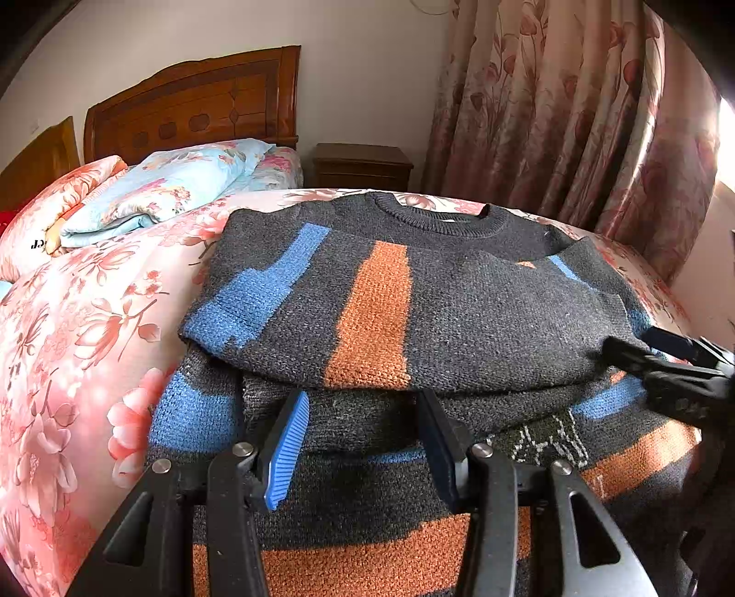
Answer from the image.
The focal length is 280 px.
1. Compute the depth of pixel x=405, y=184 in camera coordinates.
128.0 cm
2. Depth to pixel x=396, y=478, please.
10.9 cm
3. Of the two, pixel x=422, y=416 and pixel x=442, y=491, which one is farther back?
Pixel x=422, y=416
4. Work out how far pixel x=250, y=225 is from the camera's viewpoint.
20.9 cm
